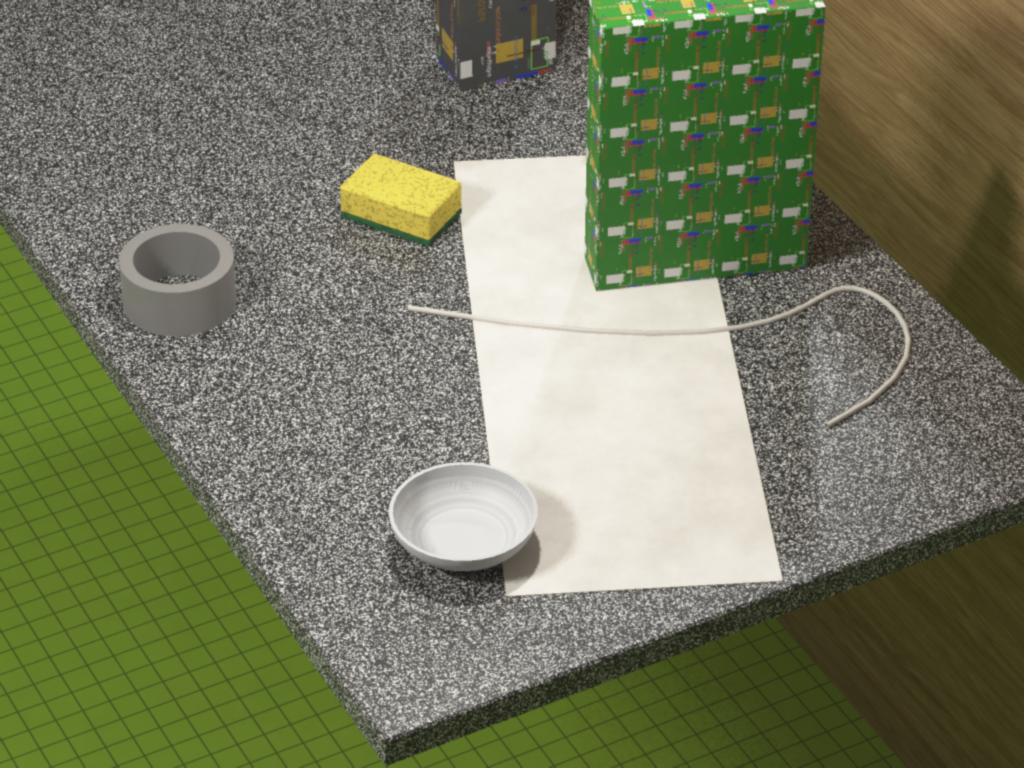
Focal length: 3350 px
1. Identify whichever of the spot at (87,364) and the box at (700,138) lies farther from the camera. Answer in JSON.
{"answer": "spot at (87,364)"}
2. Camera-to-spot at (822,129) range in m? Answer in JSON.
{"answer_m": 3.41}
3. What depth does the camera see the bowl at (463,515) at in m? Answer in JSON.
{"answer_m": 2.72}
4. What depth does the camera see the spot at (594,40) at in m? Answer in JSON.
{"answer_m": 2.82}
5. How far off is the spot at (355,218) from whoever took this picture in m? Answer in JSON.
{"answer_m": 3.03}
